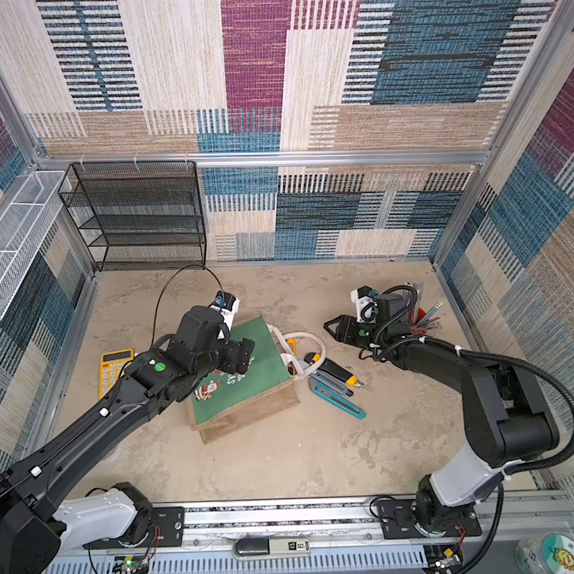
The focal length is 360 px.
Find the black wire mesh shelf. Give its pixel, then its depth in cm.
(128, 215), 111.4 cm
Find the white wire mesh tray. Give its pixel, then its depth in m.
(43, 193), 0.937 m
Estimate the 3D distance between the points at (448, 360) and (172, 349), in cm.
44.0
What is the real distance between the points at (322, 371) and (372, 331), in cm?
19.8
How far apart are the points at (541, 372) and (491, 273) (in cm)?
63.7
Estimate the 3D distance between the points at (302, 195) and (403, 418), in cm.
66.9
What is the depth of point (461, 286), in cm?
115.0
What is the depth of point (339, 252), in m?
1.254
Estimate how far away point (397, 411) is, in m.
0.912
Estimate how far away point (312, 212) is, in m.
1.131
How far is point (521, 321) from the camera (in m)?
0.897
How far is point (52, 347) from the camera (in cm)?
104.3
